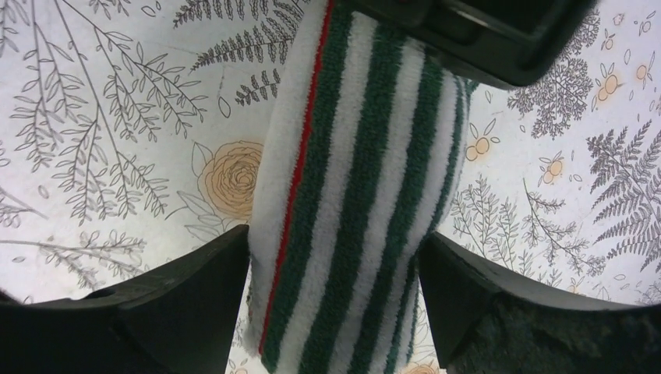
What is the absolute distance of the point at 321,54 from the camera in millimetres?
99

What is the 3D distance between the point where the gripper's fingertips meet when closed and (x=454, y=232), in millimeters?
96

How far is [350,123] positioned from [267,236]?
1.88 inches

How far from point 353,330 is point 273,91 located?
0.357 ft

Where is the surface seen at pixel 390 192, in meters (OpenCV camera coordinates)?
(0.019, 0.000, 0.110)

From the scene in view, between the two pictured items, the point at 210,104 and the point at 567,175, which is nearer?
the point at 210,104

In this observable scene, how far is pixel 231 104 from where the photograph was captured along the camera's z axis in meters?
0.153

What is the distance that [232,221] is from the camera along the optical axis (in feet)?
0.554

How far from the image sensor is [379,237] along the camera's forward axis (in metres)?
0.115

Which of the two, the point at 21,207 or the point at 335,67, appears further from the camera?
the point at 21,207

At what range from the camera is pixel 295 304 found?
0.120 m

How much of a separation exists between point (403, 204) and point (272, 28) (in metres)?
0.098

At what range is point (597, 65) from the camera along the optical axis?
0.202 metres

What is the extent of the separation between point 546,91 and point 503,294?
0.565 ft

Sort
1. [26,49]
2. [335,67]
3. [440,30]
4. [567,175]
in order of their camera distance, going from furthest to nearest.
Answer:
[567,175] → [26,49] → [335,67] → [440,30]

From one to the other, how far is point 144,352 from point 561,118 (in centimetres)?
23.8

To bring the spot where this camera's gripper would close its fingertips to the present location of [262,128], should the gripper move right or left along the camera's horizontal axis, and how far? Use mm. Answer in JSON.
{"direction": "left", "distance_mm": 33}

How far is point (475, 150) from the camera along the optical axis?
19.6 cm

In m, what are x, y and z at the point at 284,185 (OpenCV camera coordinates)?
(-0.016, -0.002, 0.110)

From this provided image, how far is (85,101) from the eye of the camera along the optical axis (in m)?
0.138

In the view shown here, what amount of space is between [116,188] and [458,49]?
15.0 cm

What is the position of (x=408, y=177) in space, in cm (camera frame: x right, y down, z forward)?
(2.4, -0.5, 10.9)

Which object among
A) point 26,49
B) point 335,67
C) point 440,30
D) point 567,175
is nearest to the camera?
point 440,30

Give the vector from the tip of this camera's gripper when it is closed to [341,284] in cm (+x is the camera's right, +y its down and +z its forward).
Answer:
(0.4, 1.5, -3.1)

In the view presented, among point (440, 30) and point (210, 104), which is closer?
point (440, 30)

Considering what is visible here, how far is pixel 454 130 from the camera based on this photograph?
0.358ft

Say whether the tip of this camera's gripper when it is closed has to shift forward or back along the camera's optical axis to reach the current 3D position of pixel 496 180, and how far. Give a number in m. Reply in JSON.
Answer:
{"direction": "forward", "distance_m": 0.056}
